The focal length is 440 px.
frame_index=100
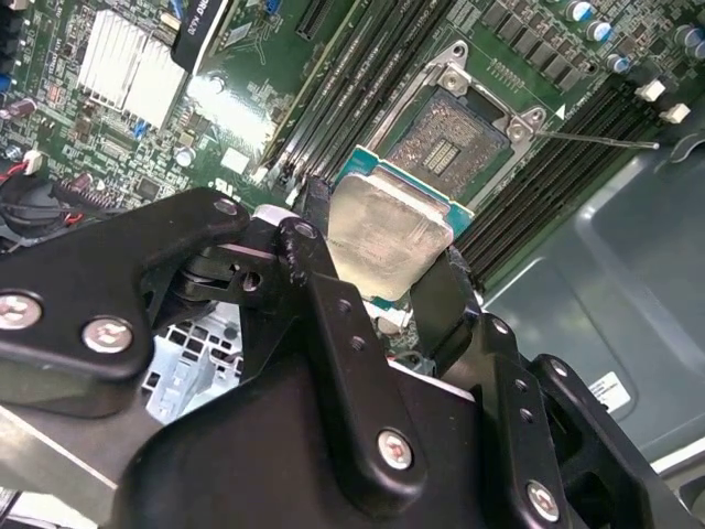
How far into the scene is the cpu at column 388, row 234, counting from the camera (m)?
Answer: 0.144
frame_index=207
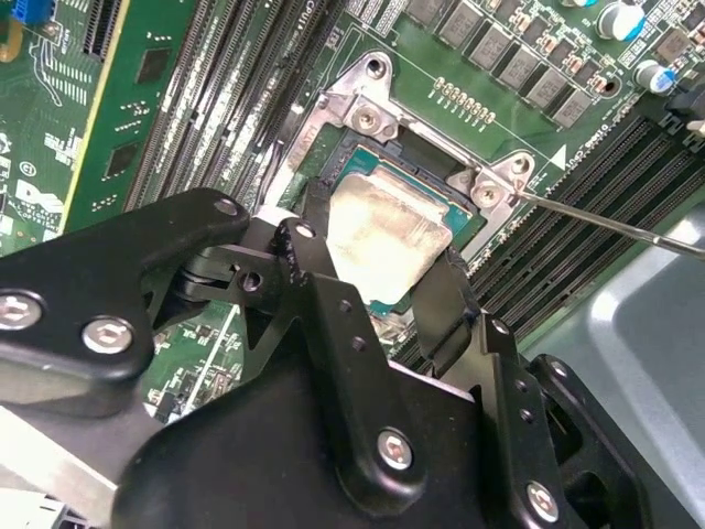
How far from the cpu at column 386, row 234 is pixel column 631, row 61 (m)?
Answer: 0.086
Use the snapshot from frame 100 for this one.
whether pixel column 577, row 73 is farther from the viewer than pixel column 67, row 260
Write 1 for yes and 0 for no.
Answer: 1
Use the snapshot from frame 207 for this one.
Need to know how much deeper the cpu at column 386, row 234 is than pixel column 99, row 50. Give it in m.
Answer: 0.030
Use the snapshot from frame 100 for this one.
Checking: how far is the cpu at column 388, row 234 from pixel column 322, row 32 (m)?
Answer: 0.125
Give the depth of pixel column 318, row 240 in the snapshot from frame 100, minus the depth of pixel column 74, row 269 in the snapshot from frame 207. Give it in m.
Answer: 0.043
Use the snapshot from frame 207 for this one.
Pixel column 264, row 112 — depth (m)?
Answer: 0.132
